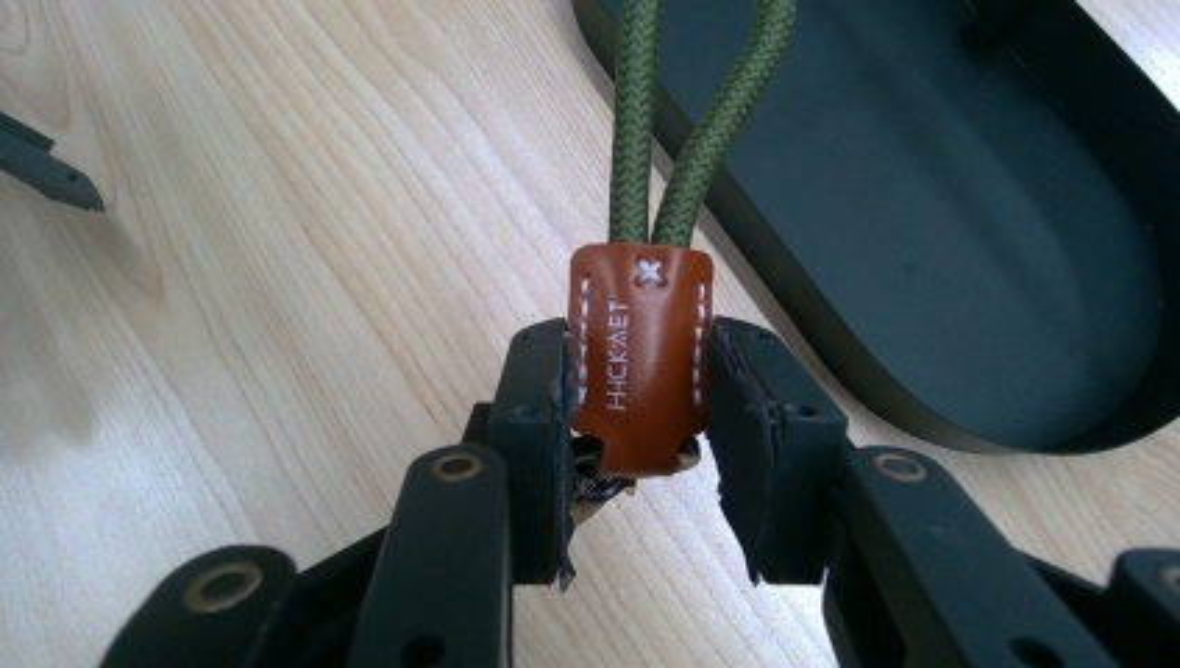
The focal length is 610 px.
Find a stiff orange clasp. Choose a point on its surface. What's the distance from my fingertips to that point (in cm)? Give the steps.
Where the fingertips would meet: pixel (636, 380), depth: about 11.2 cm
Stiff orange clasp: pixel (641, 285), depth: about 9.6 cm
Ahead = object depth - fingertip depth = 9.6 - 11.2 = -1.6 cm
Right of the fingertips: about 0.0 cm
Down from the fingertips: about -1.6 cm
Distance = sqrt(ahead^2 + right^2 + down^2) = sqrt((-1.6)^2 + 0.0^2 + (-1.6)^2) = 2.3 cm
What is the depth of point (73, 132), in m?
0.222
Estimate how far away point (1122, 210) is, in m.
0.238
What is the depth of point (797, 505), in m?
0.078
